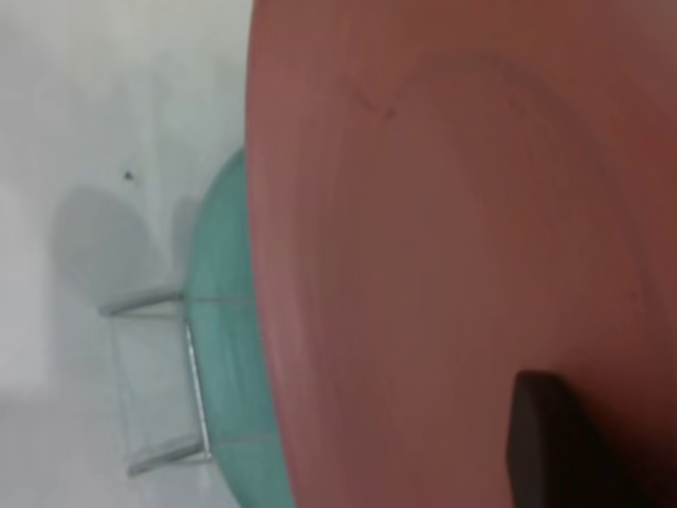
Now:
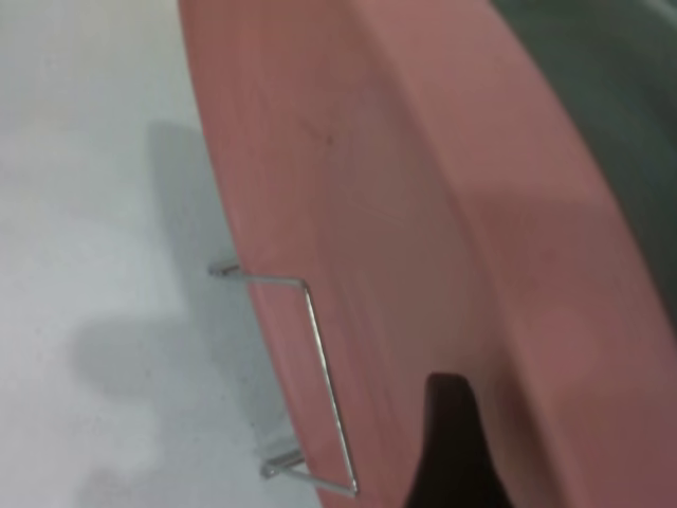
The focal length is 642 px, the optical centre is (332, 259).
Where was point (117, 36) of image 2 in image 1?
[60, 118]
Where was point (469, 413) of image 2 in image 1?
on the gripper
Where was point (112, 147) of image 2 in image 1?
[44, 200]
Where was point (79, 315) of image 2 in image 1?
[0, 327]
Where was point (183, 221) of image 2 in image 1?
[93, 263]
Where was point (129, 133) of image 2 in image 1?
[59, 191]
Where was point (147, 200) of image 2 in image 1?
[66, 243]
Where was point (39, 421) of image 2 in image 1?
out of view
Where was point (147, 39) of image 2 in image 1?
[82, 123]
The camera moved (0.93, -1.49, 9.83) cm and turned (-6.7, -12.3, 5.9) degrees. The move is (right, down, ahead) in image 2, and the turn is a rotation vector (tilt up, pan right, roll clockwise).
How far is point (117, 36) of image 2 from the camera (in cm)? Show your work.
In image 1: (60, 118)
Lens distortion: small
Without the rotation = (60, 118) rotated by (6.7, 12.3, -5.9) degrees = (190, 70)
Parallax in x = 190 - 117 = 73 px
Pixels from centre = 190 - 332 = -142 px
Depth = (focal length × move right - pixels from centre × move ahead) / parallax = (642 × 0.93 - (-142) × 9.83) / 73 = (597.06 - (-1395.86)) / 73 = 1992.92 / 73 = 27.3 cm
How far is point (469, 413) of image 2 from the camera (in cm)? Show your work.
In image 1: it moves with the camera, so can't triangulate
Estimated depth ≈ 10.6 cm
